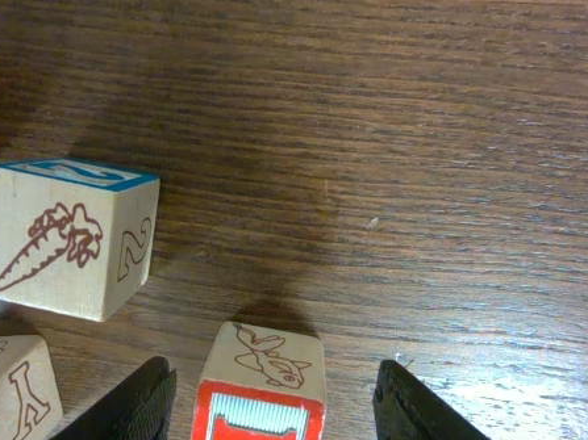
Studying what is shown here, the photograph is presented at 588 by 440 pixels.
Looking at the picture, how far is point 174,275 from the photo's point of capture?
0.408 ft

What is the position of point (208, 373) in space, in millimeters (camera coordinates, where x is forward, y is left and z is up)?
(98, 20, -36)

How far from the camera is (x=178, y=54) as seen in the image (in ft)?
0.368

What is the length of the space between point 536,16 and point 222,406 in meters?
0.121

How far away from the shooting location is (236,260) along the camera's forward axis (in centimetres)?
12.3

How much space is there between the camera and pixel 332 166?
11.7 cm

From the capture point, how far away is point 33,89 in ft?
0.375

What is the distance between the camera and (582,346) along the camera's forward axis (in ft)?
0.413

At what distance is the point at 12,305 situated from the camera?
0.127 m

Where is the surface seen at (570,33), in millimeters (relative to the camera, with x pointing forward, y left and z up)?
(110, -69, 47)

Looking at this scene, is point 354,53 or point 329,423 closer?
point 354,53

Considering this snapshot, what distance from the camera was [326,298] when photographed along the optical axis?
0.125m

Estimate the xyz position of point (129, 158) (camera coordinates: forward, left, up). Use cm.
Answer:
(11.7, 4.6, 1.7)

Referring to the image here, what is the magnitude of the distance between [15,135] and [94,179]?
1.74 inches

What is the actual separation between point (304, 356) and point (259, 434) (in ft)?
0.076

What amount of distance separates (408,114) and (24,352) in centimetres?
12.7

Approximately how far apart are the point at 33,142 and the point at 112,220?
2.01 inches

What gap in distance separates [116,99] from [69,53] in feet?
0.057

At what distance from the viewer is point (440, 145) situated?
11.6 cm
